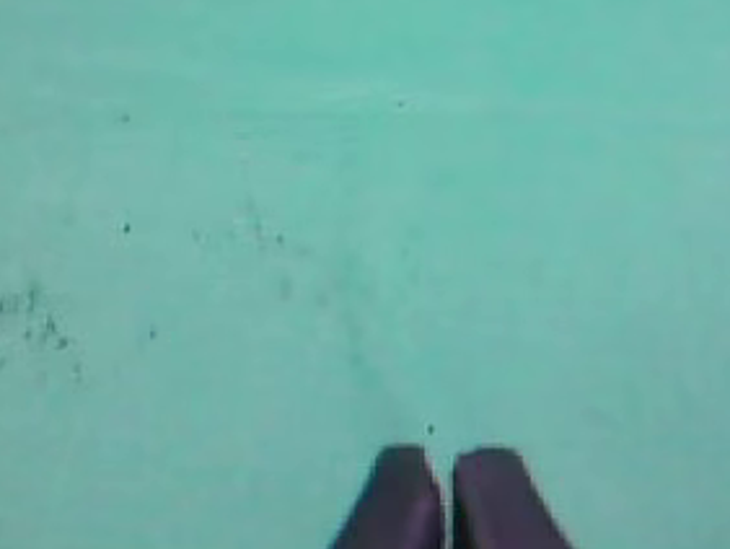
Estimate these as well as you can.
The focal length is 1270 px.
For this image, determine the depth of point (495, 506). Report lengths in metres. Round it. Approx. 0.10 metres.
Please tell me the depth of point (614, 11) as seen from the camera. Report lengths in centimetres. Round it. Approx. 40 centimetres.
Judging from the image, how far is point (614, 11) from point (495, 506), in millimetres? Approx. 323 millimetres.
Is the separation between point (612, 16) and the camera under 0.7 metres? Yes.
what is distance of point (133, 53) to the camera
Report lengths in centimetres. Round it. Approx. 41 centimetres.
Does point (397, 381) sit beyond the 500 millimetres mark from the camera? No.
